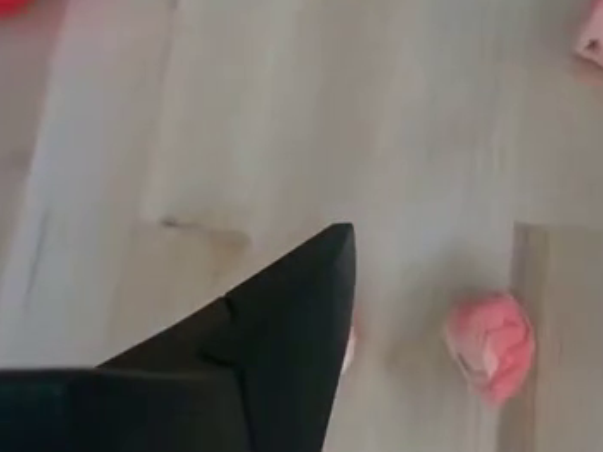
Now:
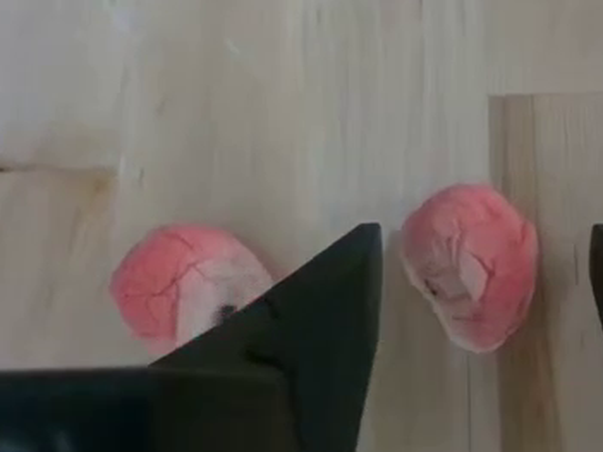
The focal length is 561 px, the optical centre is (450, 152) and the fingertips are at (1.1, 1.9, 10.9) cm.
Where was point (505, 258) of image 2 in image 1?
[511, 353]
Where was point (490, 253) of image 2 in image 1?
[503, 348]
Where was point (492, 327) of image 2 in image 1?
[497, 395]
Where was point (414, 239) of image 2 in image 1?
[456, 330]
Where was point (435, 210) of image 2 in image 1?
[471, 313]
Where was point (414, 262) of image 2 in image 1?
[455, 344]
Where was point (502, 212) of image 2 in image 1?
[514, 322]
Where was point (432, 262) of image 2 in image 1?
[466, 347]
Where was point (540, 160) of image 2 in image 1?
[545, 277]
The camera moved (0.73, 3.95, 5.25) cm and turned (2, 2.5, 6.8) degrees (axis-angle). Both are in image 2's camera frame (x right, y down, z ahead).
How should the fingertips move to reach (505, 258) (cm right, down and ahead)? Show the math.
In image 1: (511, 353)
Lens distortion: small
Without the rotation = (511, 353) rotated by (-2, -2.5, -6.8) degrees = (512, 367)
Shift in y = 367 − 258 = 109 px
Pixels from centre = 367 − 152 = 215 px
Depth = (focal length × move down − pixels from centre × move ahead) ÷ shift = (561 × 3.95 − 215 × 5.25) ÷ 109 = (2215.95 − 1128.75) ÷ 109 = 1087.2 ÷ 109 = 10.0 cm
Right of the camera = (x − centre x) × depth ÷ focal length = (505 − 450) × 10.0 ÷ 561 = 1.0 cm
Down from the camera = (y − centre y) × depth ÷ focal length = (258 − 152) × 10.0 ÷ 561 = 1.9 cm
From the fingertips = (right, down, depth) − fingertips = (1.0, 1.9, 10.0) − (1.1, 1.9, 10.9) = (-0.1, 0.0, -0.9) cm
Between the fingers? yes
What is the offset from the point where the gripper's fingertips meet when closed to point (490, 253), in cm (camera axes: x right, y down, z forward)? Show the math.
In image 1: (503, 348)
Lens distortion: small
Without the rotation = (503, 348) rotated by (-2, -2.5, -6.8) degrees = (503, 363)
Shift in y = 363 − 253 = 110 px
Pixels from centre = 363 − 152 = 211 px
Depth = (focal length × move down − pixels from centre × move ahead) ÷ shift = (561 × 3.95 − 211 × 5.25) ÷ 110 = (2215.95 − 1107.75) ÷ 110 = 1108.2 ÷ 110 = 10.1 cm
Right of the camera = (x − centre x) × depth ÷ focal length = (490 − 450) × 10.1 ÷ 561 = 0.7 cm
Down from the camera = (y − centre y) × depth ÷ focal length = (253 − 152) × 10.1 ÷ 561 = 1.8 cm
From the fingertips = (right, down, depth) − fingertips = (0.7, 1.8, 10.1) − (1.1, 1.9, 10.9) = (-0.4, -0.1, -0.8) cm
Between the fingers? yes
